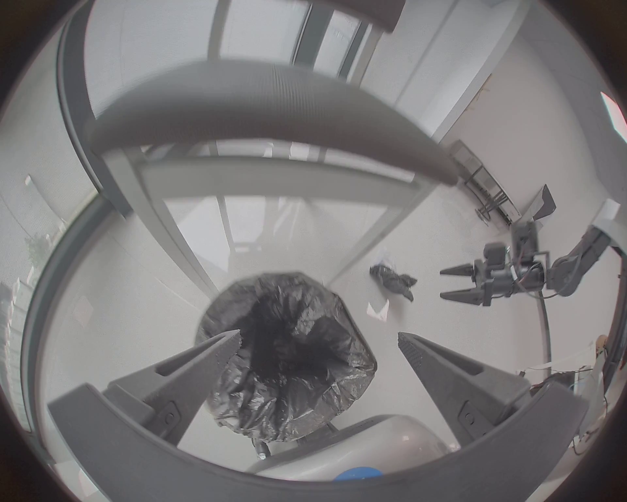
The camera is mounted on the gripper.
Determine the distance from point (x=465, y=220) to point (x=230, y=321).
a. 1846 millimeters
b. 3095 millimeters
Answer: a. 1846 millimeters
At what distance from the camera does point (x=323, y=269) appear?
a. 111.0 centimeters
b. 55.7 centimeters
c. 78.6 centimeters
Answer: b. 55.7 centimeters
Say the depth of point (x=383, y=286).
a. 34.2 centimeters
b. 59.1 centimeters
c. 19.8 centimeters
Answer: b. 59.1 centimeters
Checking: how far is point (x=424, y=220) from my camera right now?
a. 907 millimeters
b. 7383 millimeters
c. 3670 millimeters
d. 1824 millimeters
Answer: a. 907 millimeters
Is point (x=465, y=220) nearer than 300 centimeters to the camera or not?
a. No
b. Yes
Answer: b. Yes
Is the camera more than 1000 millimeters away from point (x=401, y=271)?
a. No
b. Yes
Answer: a. No
